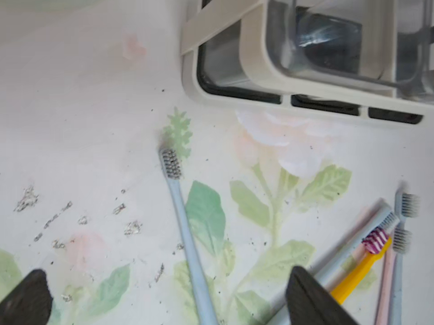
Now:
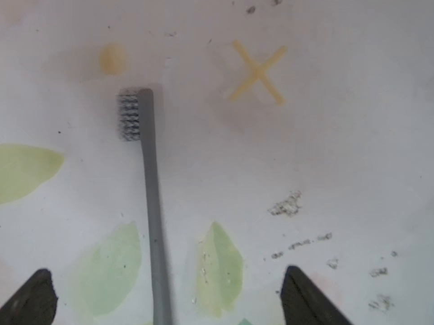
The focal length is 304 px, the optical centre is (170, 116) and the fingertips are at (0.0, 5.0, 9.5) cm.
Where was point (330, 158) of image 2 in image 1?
[42, 152]
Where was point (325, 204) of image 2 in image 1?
[54, 183]
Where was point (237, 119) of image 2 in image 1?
out of view
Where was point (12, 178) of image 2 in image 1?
out of view
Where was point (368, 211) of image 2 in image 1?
[89, 173]
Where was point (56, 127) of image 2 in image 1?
out of view
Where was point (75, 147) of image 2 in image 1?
out of view
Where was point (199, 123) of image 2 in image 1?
out of view
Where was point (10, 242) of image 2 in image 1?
out of view
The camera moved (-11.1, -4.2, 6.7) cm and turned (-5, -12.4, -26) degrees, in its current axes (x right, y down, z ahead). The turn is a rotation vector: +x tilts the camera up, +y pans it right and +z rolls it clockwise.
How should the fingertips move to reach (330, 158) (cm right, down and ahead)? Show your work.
Same point in image 1: (42, 152)
Lens distortion: small
Without the rotation = (42, 152) rotated by (5, 12.4, 26) degrees = (115, 83)
Parallax in x = 115 - 330 = -215 px
Pixels from centre = 115 - 170 = -55 px
Depth = (focal length * move right - pixels from centre * move ahead) / parallax = (304 * (-11.1) - (-55) * 6.7) / (-215) = (-3374.4 - (-368.5)) / (-215) = -3005.9 / (-215) = 14.0 cm
Right of the camera = (x - centre x) * depth / focal length = (330 - 170) * 14.0 / 304 = 7.4 cm
Down from the camera = (y - centre y) * depth / focal length = (158 - 116) * 14.0 / 304 = 1.9 cm
From the fingertips = (right, down, depth) - fingertips = (7.4, 1.9, 14.0) - (0.0, 5.0, 9.5) = (7.4, -3.1, 4.5) cm
Between the fingers? no
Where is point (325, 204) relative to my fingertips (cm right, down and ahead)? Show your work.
Same point in image 1: (54, 183)
Lens distortion: small
Without the rotation = (54, 183) rotated by (5, 12.4, 26) degrees = (113, 114)
Parallax in x = 113 - 325 = -212 px
Pixels from centre = 113 - 170 = -57 px
Depth = (focal length * move right - pixels from centre * move ahead) / parallax = (304 * (-11.1) - (-57) * 6.7) / (-212) = (-3374.4 - (-381.9)) / (-212) = -2992.5 / (-212) = 14.1 cm
Right of the camera ≈ 7.2 cm
Down from the camera ≈ 3.9 cm
From the fingertips = (right, down, depth) - fingertips = (7.2, 3.9, 14.1) - (0.0, 5.0, 9.5) = (7.2, -1.1, 4.6) cm
Between the fingers? no
